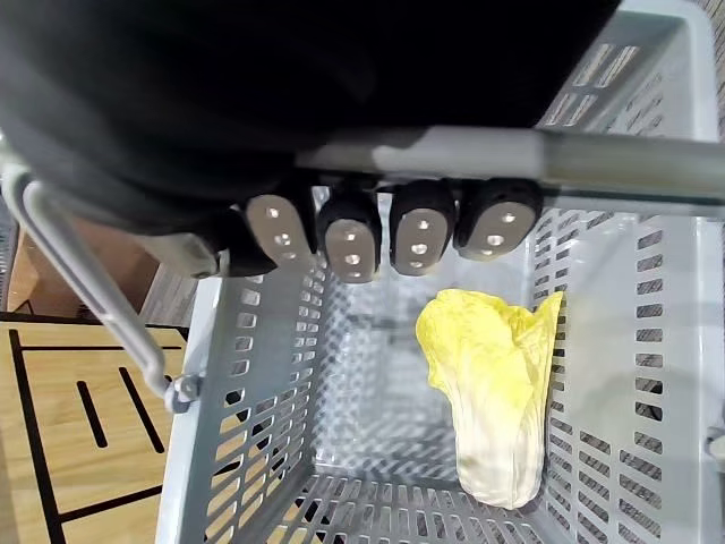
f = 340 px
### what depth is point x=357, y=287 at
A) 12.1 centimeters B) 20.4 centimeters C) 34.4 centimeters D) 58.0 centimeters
C

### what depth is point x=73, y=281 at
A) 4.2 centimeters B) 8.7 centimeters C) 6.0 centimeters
B

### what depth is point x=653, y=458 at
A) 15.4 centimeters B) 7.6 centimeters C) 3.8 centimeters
A

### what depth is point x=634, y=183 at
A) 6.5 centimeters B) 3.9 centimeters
A

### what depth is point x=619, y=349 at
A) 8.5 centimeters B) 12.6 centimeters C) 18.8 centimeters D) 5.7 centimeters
C

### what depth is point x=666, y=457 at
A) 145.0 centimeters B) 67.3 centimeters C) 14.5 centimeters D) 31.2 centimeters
C

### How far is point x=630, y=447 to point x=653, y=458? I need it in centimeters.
1.9 centimeters

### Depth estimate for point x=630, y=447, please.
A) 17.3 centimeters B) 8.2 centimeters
A

